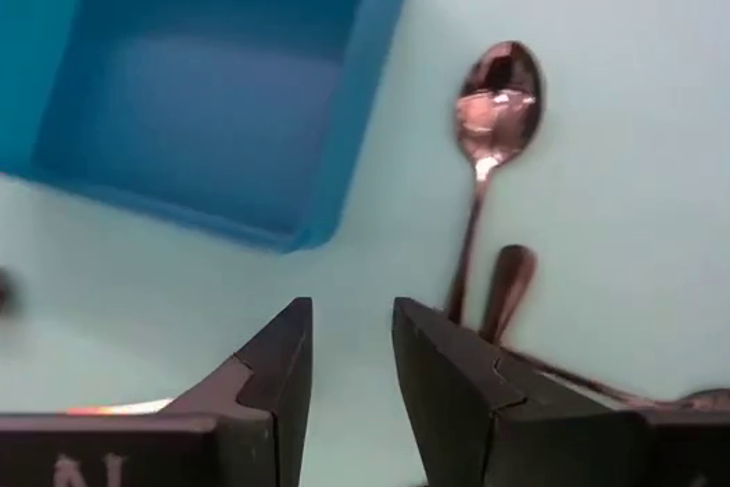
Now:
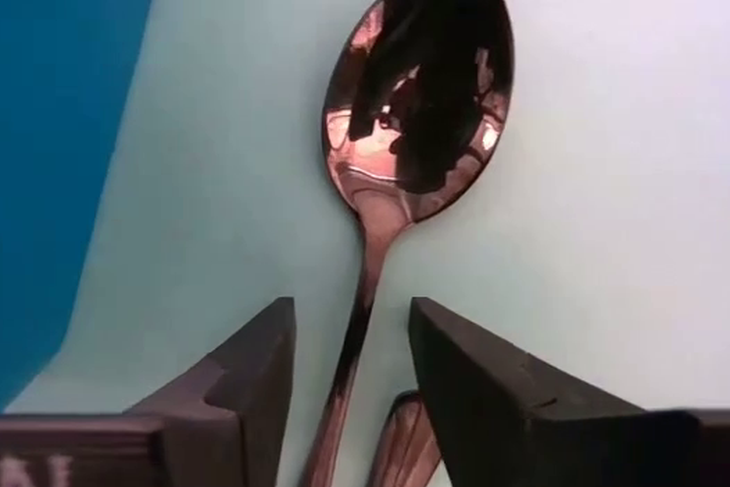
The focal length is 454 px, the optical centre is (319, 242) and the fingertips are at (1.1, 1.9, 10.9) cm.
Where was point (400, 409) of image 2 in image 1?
[508, 252]
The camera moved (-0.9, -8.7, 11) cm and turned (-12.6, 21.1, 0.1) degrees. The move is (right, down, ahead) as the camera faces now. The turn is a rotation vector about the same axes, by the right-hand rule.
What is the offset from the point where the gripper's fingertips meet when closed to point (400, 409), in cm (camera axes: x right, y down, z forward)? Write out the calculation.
In image 1: (508, 252)
Lens distortion: small
Corrected for the turn = (508, 252) rotated by (12.6, -21.1, -0.1) degrees = (332, 153)
Disparity in y = 153 - 409 = -256 px
Pixels from centre = 153 - 242 = -89 px
Depth = (focal length * move down - pixels from centre * move ahead) / disparity = (454 * (-8.7) - (-89) * 11) / (-256) = (-3949.8 - (-979)) / (-256) = -2970.8 / (-256) = 11.6 cm
Right of the camera = (x - centre x) * depth / focal length = (400 - 319) * 11.6 / 454 = 2.1 cm
Down from the camera = (y - centre y) * depth / focal length = (409 - 242) * 11.6 / 454 = 4.3 cm
Offset = (right, down, depth) - fingertips = (2.1, 4.3, 11.6) - (1.1, 1.9, 10.9) = (1.0, 2.4, 0.7) cm
Between the fingers? no
